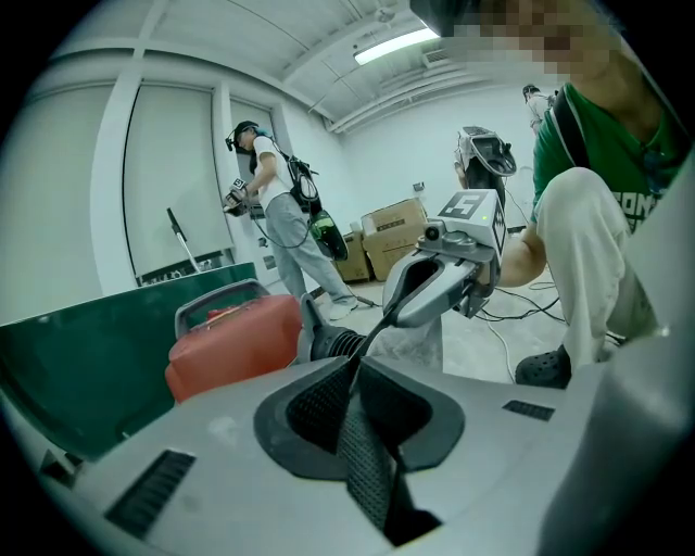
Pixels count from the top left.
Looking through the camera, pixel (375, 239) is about 1410 millimetres away.
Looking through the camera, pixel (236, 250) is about 1215 millimetres away.
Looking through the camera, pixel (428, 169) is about 2161 millimetres away.
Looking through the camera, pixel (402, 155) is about 2240 millimetres away.
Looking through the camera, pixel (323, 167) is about 2009 millimetres away.
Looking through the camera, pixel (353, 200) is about 2579 millimetres away.
